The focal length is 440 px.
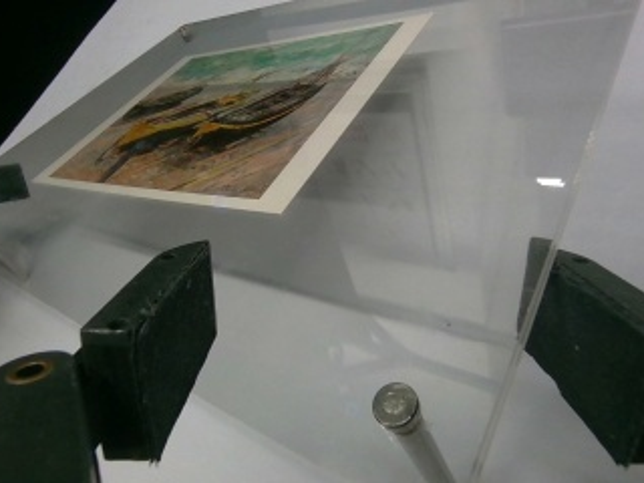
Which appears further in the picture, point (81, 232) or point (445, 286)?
point (81, 232)

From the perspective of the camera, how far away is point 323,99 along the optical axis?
0.18m

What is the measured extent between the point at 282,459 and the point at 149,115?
18.5 cm

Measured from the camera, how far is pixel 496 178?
162 mm

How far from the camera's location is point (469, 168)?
0.17m

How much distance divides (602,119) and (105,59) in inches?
18.37

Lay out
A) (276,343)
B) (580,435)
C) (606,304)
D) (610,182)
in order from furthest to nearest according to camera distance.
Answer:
(276,343) > (610,182) > (580,435) > (606,304)

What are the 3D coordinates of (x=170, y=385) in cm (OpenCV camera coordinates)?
(-2.6, 2.4, 7.4)

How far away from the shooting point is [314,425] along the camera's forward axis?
14.9cm

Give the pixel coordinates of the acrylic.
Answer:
(550, 250)

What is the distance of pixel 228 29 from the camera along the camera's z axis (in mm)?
347

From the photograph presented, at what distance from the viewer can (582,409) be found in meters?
0.08

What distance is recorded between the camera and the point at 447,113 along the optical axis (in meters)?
0.19

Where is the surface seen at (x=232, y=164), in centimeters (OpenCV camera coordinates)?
(-3.4, -2.9, 16.5)

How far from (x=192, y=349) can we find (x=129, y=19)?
51.6 centimetres

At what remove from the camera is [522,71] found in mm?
181

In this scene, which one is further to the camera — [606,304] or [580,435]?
[580,435]

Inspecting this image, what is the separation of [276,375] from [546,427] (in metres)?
0.09

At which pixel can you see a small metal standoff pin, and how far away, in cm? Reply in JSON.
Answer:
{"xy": [395, 405], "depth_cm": 7.1}
